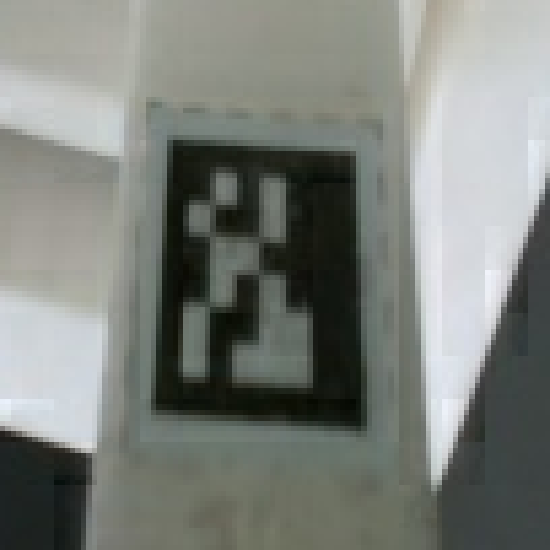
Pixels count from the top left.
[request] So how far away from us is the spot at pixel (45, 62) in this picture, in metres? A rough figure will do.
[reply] 0.14 m
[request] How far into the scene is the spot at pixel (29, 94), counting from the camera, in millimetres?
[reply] 135 mm
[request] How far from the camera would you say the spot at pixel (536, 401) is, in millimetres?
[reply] 202 mm
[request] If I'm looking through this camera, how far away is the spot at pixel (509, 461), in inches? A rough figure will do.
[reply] 8 in
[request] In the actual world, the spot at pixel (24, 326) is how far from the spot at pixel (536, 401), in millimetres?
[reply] 117 mm
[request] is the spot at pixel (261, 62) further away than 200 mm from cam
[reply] no
